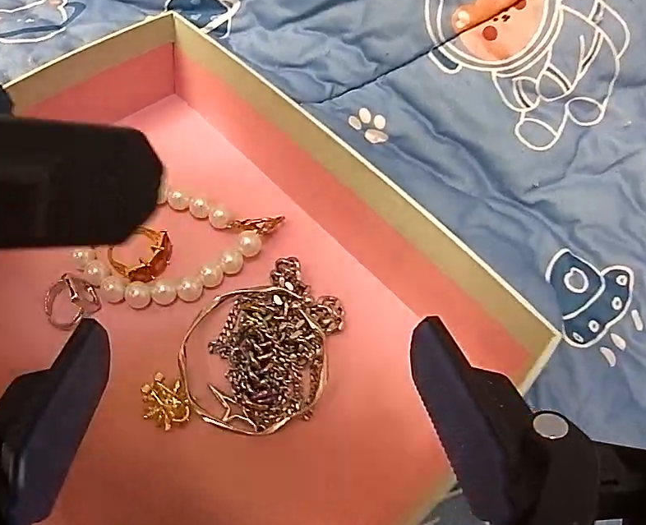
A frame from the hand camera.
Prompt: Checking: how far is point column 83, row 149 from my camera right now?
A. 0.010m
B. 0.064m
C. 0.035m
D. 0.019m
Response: B.

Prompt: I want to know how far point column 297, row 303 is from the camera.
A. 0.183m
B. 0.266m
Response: A.

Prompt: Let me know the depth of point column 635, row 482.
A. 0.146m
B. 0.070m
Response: B.

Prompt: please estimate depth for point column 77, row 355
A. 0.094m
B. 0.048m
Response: A.

